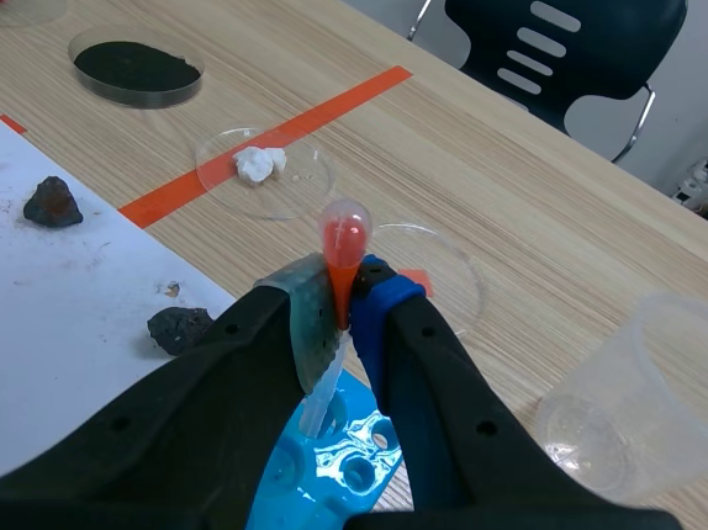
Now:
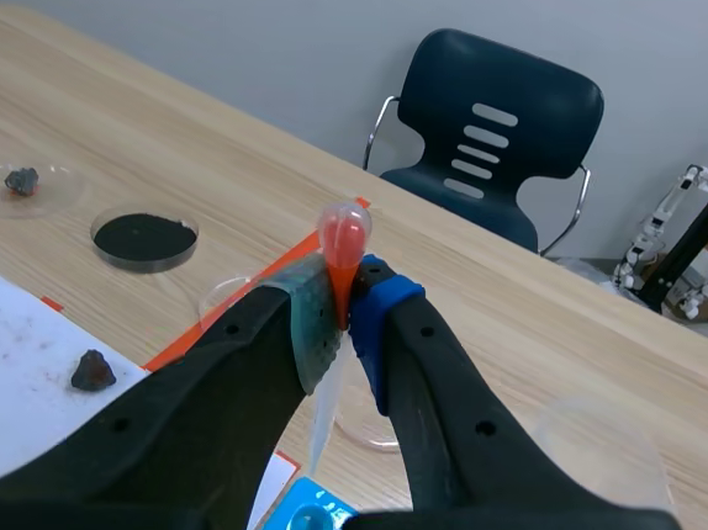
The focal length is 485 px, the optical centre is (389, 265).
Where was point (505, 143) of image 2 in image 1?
[562, 52]
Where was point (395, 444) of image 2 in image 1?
hidden
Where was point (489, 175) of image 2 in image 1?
[537, 90]
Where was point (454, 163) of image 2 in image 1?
[500, 72]
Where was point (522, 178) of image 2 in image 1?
[574, 96]
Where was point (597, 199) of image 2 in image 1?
[648, 136]
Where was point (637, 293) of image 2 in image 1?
hidden
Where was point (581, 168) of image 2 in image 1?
[646, 87]
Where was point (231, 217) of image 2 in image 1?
[245, 63]
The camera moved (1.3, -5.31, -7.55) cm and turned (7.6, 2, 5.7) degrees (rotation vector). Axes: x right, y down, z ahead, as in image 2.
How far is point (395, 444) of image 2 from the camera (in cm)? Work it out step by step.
In image 1: hidden, so can't triangulate
Estimated depth ≈ 34.7 cm
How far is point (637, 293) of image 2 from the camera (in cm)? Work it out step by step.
In image 1: hidden, so can't triangulate
Estimated depth ≈ 181.1 cm
